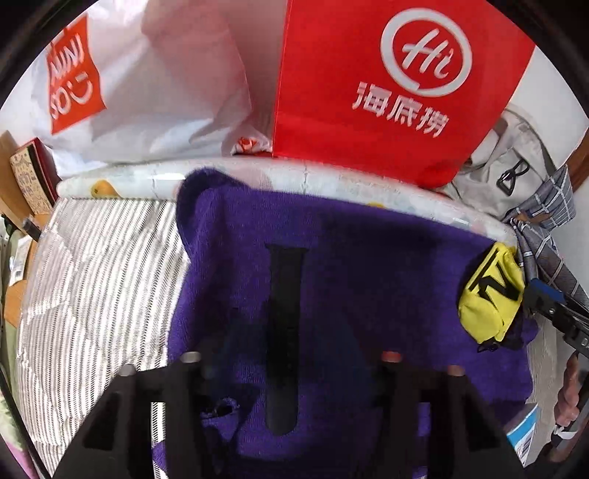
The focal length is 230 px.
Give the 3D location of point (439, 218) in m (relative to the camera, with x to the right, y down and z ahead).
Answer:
(0.139, -0.035, 0.176)

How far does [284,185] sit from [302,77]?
98 mm

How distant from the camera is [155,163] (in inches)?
6.19

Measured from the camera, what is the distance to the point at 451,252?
184mm

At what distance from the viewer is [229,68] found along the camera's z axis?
0.137 m

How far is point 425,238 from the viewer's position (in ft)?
0.578

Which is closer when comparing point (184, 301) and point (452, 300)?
point (184, 301)

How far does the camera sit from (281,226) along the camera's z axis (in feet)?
0.533

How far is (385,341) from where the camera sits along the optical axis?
0.153 metres

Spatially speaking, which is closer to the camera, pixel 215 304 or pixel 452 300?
pixel 215 304

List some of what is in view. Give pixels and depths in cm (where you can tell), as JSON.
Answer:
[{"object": "black watch strap", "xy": [284, 332], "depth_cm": 14.7}, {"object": "striped quilt", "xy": [96, 295]}, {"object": "white Miniso bag", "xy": [140, 81]}, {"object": "red paper bag", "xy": [398, 85], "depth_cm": 13.2}, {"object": "purple towel", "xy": [368, 265], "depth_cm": 17.6}]

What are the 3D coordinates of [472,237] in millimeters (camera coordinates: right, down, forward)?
(188, -19, 178)

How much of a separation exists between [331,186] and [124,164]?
18.2 centimetres

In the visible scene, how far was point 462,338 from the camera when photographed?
160 millimetres

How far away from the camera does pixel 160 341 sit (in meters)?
0.135

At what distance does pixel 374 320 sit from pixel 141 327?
0.582ft

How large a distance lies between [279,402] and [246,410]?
2.3 centimetres

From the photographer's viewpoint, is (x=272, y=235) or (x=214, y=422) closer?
(x=214, y=422)
